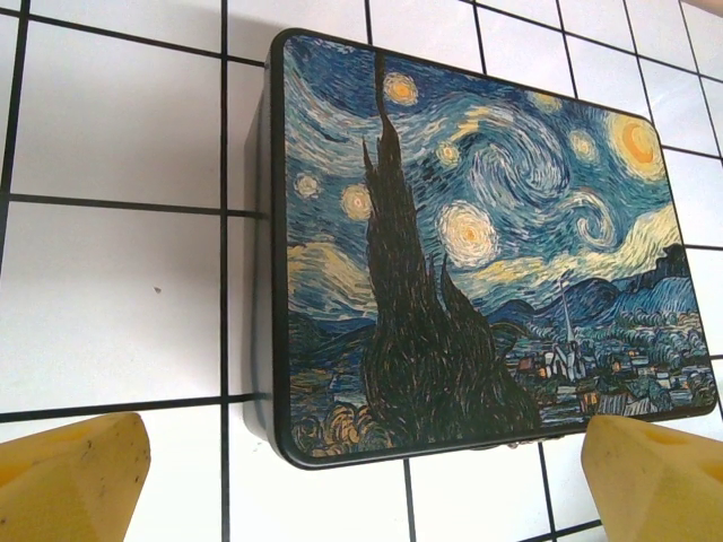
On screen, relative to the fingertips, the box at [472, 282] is higher.
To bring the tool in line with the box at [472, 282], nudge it right.
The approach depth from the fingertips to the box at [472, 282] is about 10.3 cm.
